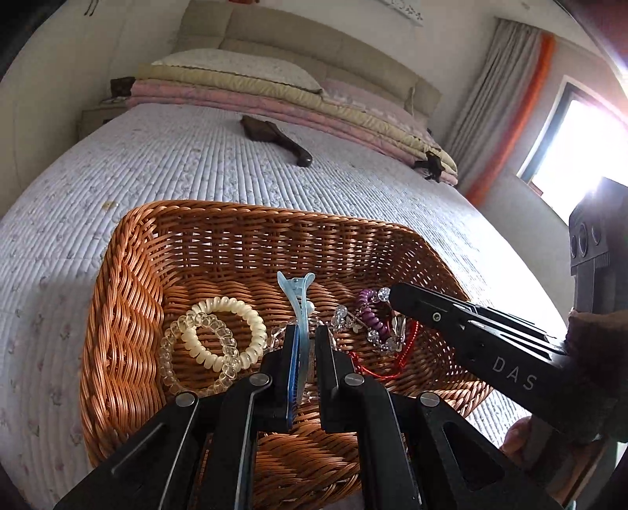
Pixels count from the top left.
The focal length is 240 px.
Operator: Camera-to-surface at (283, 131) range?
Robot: 26.5 inches.
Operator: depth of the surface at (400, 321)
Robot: 7.5 inches.
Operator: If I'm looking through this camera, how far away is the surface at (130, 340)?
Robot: 3.8 inches.
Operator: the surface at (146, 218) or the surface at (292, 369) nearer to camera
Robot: The surface at (292, 369).
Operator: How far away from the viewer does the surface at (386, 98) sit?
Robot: 52.0 inches.
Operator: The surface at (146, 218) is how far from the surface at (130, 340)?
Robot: 3.3 inches.
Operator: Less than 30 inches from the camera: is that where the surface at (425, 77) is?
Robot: Nope.
